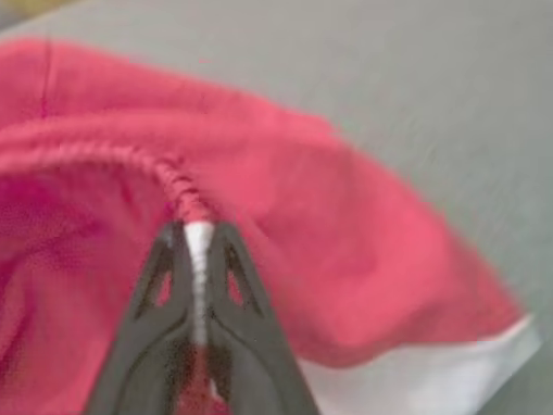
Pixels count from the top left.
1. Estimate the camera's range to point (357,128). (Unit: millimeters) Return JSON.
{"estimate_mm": 283}
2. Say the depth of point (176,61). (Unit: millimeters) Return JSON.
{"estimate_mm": 331}
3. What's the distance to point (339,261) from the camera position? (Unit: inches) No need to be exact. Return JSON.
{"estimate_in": 6}
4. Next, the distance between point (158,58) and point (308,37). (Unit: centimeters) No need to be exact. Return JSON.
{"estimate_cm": 11}
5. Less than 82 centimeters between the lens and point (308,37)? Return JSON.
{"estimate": true}
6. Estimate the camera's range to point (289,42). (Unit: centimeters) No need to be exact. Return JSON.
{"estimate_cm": 37}
